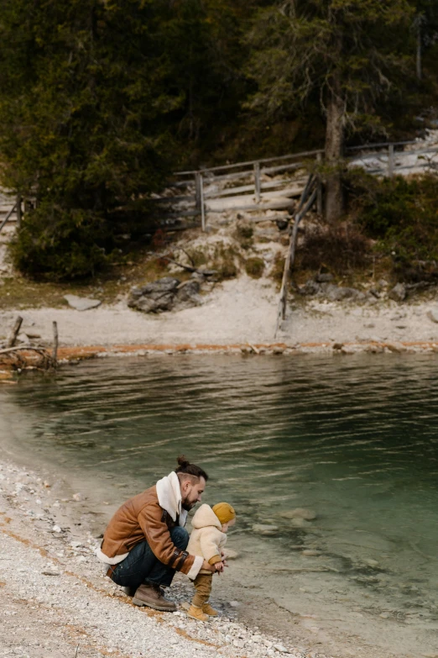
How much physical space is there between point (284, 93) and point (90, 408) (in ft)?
68.2

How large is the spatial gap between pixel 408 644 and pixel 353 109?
31844mm

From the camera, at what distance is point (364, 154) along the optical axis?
35.4 metres

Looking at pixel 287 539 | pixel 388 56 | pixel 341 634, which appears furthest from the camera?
pixel 388 56

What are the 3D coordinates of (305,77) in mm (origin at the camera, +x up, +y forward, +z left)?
(12206, 34844, -4184)

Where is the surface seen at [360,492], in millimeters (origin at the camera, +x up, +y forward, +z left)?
(-2345, 10266, -2027)

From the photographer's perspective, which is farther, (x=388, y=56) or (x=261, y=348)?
(x=388, y=56)

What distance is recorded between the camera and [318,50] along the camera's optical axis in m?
31.0

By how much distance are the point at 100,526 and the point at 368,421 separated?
748 cm

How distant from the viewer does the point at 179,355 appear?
25406 mm

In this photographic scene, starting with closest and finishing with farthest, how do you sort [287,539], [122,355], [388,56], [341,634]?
[341,634] < [287,539] < [122,355] < [388,56]

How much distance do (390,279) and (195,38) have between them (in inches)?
710

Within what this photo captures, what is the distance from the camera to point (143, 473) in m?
11.3

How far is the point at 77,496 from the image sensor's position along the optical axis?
10.1 m

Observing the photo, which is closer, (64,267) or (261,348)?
(261,348)

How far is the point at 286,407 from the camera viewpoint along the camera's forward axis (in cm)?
1617

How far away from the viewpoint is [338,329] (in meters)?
26.8

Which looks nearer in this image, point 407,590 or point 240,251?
point 407,590

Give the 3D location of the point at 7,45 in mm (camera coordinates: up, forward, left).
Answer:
(14559, 36875, 10865)

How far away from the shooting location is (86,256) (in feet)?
105

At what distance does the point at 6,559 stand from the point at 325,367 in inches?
625

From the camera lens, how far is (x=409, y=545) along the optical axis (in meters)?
8.30

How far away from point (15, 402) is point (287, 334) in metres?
11.9
